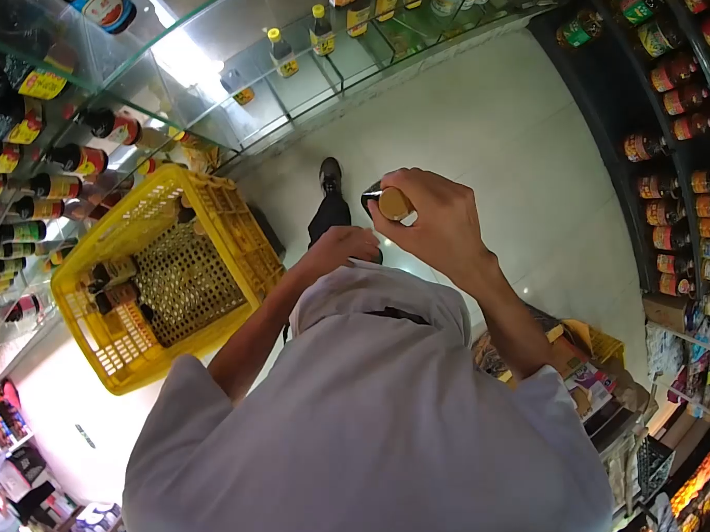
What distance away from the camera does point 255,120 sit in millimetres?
1093

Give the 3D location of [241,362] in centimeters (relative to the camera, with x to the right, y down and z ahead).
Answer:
(-15.4, 13.7, 40.9)

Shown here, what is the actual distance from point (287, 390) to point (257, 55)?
3.363 ft

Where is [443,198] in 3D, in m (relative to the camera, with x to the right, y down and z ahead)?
(0.075, -0.055, 0.258)

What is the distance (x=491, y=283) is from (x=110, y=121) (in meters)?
0.731

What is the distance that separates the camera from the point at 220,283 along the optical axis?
89.5 cm

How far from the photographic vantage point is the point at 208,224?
0.549 metres

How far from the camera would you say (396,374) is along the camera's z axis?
294mm

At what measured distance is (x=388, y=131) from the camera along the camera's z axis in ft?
4.597

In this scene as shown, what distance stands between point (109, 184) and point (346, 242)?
0.755 metres

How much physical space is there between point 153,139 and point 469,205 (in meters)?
0.858

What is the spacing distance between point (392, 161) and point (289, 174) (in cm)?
48.8

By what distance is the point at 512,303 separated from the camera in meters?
0.319

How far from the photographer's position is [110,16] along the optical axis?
23.2cm

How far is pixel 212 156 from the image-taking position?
3.367ft

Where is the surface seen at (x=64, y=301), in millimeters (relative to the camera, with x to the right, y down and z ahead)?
(-787, 138, 602)

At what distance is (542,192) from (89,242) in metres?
1.762

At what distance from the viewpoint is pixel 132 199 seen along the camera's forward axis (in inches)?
22.11
